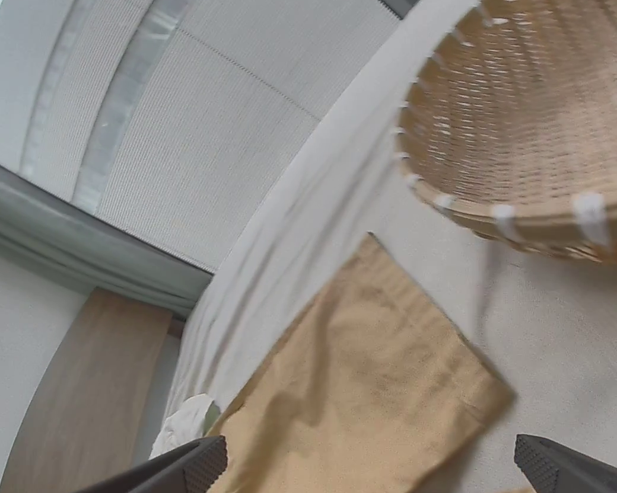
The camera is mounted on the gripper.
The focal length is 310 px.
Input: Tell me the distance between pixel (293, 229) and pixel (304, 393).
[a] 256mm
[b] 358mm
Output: b
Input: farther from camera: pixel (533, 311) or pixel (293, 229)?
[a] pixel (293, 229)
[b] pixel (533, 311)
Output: a
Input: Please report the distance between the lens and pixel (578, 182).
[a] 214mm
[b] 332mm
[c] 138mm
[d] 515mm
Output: c
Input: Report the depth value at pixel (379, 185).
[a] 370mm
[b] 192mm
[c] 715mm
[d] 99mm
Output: a
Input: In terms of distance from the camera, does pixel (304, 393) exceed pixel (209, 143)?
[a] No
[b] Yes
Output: a
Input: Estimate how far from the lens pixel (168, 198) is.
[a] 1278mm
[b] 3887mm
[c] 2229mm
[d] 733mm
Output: a
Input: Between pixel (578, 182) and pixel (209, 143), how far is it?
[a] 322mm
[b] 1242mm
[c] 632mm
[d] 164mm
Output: b
